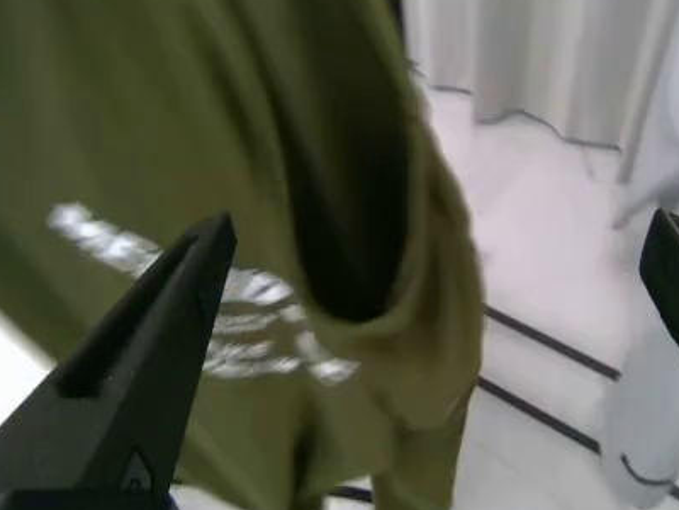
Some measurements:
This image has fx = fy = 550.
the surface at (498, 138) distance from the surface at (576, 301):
544mm
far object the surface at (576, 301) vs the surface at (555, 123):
the surface at (555, 123)
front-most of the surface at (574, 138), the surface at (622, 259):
the surface at (622, 259)
